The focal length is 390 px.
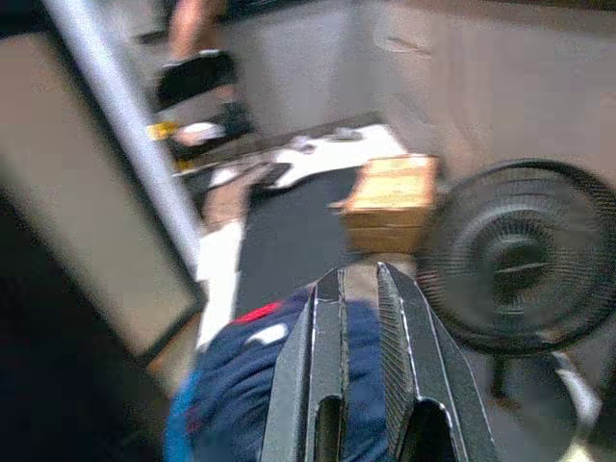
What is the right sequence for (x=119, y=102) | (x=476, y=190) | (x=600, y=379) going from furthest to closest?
(x=119, y=102) > (x=600, y=379) > (x=476, y=190)

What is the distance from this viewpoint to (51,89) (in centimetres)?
93.1

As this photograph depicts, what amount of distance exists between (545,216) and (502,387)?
0.504 metres

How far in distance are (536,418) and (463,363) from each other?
0.979 m

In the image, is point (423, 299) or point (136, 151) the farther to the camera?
point (136, 151)

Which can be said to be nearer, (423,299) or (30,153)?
(423,299)

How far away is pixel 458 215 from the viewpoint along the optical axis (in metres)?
0.601

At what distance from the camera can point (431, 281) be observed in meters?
0.652

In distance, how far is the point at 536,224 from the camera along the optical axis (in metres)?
0.589

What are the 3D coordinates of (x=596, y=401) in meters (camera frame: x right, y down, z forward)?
(0.623, 0.374, 0.856)

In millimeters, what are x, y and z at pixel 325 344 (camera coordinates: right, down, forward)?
(3, 23, 80)

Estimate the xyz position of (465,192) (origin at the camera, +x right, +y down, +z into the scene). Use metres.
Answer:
(0.231, -0.057, 0.587)

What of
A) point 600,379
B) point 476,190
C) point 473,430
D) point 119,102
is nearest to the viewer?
point 473,430

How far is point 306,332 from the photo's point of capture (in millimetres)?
84

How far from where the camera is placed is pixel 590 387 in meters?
0.877

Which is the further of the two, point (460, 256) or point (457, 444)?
point (460, 256)

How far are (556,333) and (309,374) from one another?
0.702 meters

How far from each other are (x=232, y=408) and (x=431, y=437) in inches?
17.10

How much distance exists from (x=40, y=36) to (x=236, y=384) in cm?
93.0

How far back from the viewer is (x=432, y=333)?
0.270 feet

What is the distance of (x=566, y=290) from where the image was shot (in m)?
0.608

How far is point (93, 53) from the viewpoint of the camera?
1.031 meters

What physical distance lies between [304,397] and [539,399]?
3.350 ft
